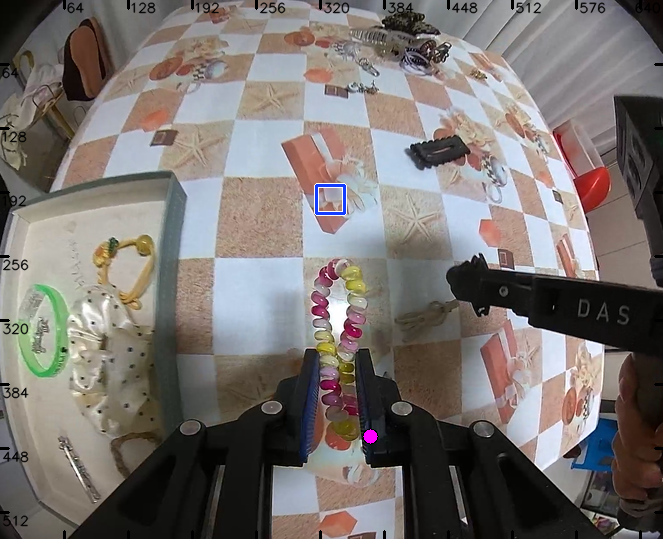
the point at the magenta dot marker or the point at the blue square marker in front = the point at the magenta dot marker
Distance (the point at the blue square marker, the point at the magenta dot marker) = 17 cm
